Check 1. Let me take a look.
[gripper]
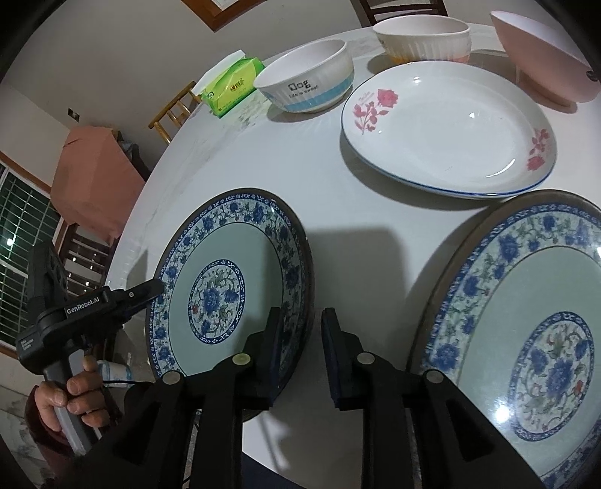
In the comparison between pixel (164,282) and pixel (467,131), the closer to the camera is pixel (467,131).
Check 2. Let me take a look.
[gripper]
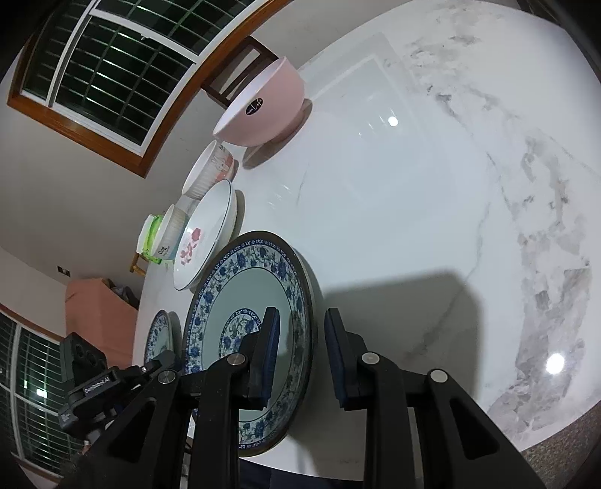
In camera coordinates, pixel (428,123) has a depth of 5.4 inches.
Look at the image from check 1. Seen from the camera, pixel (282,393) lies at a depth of 5.1 inches.
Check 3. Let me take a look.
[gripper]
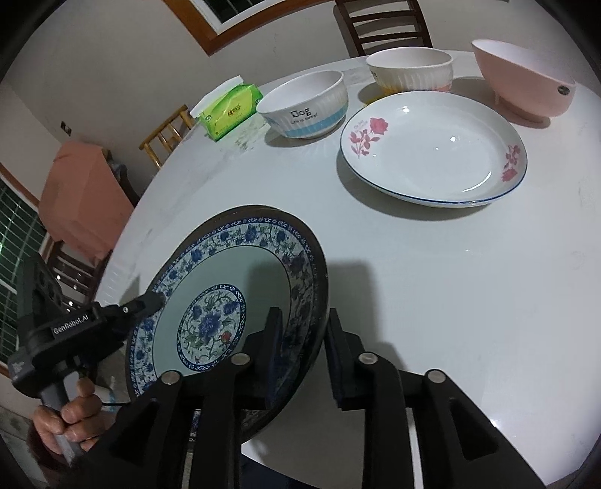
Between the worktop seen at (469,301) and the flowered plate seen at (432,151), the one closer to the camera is the worktop.
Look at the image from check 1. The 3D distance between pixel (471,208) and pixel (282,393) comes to 6.6 inches.
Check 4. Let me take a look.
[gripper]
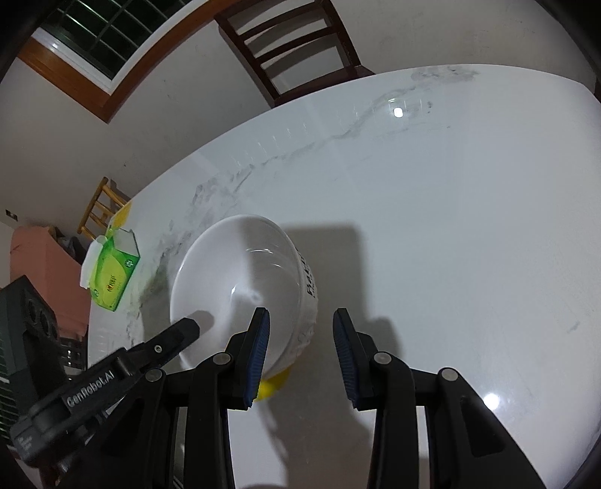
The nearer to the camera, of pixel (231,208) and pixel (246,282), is pixel (246,282).
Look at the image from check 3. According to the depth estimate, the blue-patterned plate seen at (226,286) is 7.2 inches from the camera.
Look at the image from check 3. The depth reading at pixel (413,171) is 6.9 inches.
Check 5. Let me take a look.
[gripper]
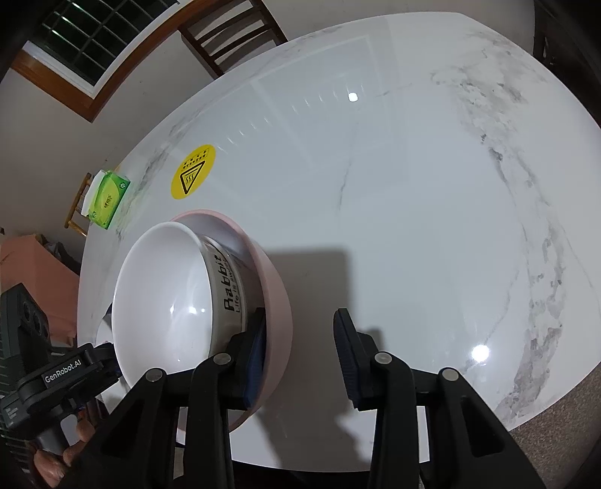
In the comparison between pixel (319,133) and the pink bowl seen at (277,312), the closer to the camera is the pink bowl seen at (277,312).
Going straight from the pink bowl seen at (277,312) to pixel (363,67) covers 13.2 inches.
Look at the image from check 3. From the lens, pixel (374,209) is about 6.9 inches away.
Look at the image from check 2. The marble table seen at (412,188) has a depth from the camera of 5.2 inches.
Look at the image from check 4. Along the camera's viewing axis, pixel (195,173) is 13.1 inches out.
